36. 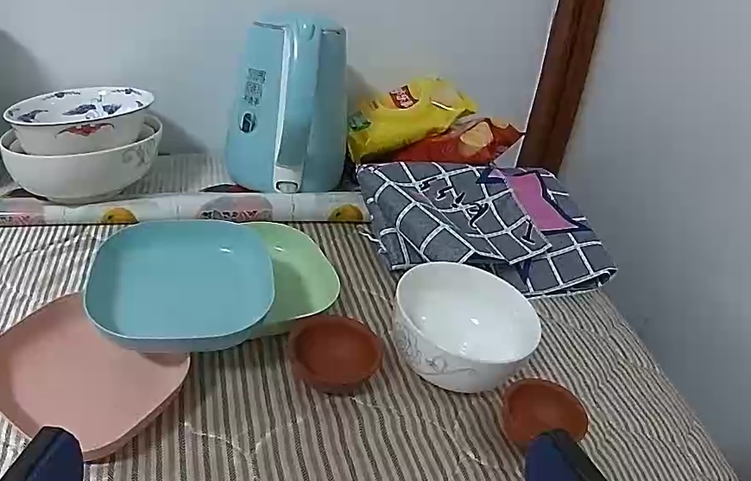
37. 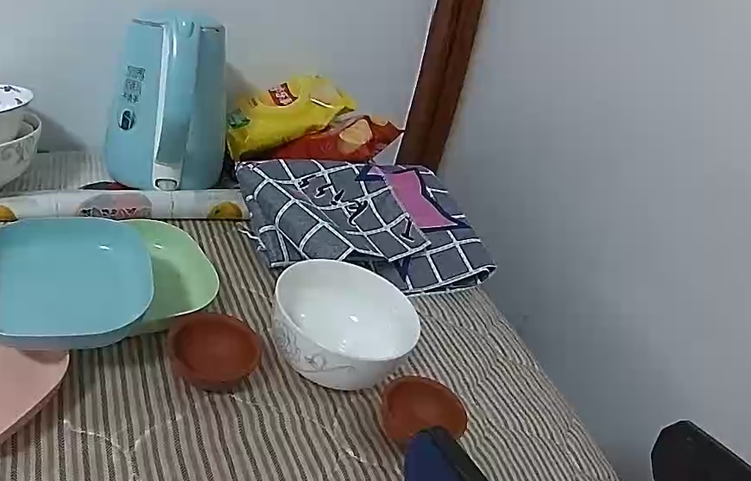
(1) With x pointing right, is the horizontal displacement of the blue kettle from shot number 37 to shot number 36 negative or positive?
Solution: Positive.
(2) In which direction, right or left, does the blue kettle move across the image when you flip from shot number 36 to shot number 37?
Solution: Left.
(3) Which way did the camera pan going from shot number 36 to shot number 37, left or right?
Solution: Right.
